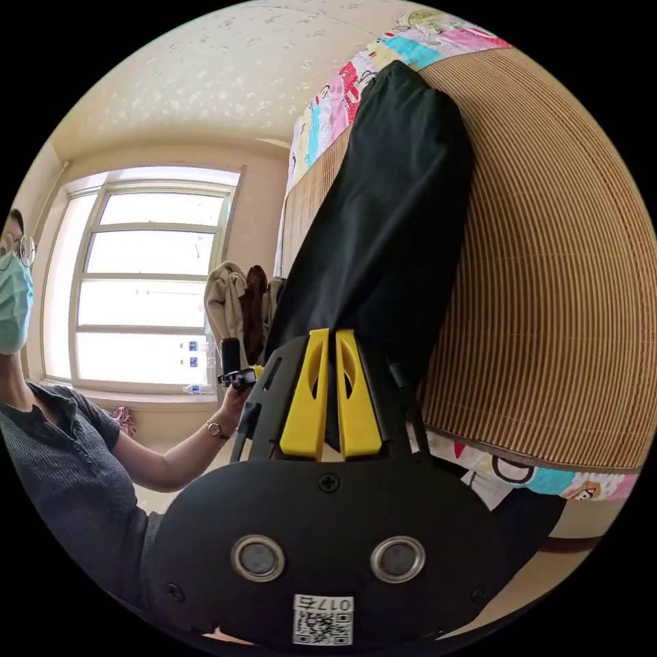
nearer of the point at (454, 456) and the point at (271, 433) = point at (271, 433)
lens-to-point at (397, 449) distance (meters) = 0.058
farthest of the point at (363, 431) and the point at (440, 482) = point at (363, 431)
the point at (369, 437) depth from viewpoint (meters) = 0.063
